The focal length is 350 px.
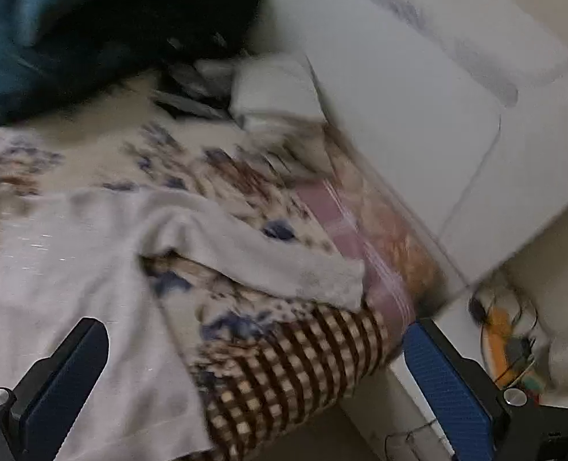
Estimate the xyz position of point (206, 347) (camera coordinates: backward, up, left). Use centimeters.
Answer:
(-44.1, -15.7, 10.1)

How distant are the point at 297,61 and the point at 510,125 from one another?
44.5cm

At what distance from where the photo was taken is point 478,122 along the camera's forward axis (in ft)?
1.580

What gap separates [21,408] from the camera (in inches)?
2.43

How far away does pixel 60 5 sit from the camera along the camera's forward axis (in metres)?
0.460

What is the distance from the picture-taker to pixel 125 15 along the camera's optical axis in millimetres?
571

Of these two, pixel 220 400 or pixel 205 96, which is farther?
pixel 205 96

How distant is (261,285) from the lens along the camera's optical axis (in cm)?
48.9

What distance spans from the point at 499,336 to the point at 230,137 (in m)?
0.634

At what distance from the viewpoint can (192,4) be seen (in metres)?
0.648

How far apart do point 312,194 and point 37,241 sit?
47.0 cm

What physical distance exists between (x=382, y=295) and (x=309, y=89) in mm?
410

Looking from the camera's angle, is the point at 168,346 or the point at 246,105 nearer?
the point at 168,346

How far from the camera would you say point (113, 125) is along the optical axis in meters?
0.600

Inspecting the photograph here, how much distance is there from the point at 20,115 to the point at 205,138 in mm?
406

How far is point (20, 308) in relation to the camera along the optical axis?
39.7 cm

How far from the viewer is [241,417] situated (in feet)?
1.325

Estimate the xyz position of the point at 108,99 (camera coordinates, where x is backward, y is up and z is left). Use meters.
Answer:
(-0.631, 0.275, 0.364)

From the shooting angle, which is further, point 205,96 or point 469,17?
point 205,96

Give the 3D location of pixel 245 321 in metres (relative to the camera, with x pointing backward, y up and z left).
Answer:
(-0.469, -0.125, 0.052)

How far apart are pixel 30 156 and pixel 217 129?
375mm
